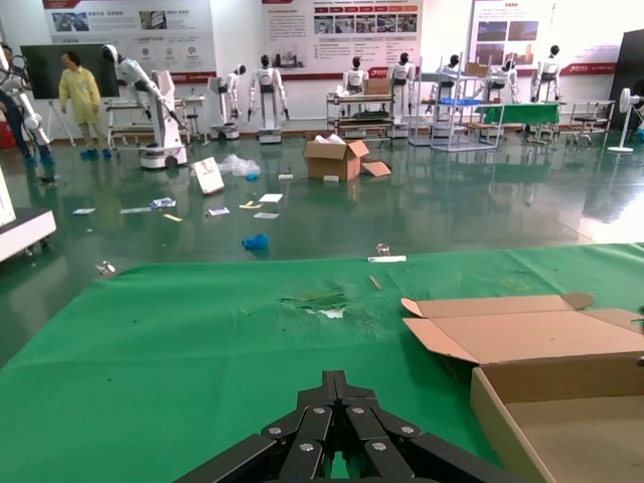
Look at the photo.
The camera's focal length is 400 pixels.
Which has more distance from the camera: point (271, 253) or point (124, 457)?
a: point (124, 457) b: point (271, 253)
b
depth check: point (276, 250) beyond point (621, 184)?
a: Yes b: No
b
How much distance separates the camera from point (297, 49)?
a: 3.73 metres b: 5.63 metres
b
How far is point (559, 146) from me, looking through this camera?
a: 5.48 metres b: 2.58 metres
a
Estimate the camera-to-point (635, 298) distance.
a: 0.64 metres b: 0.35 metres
a
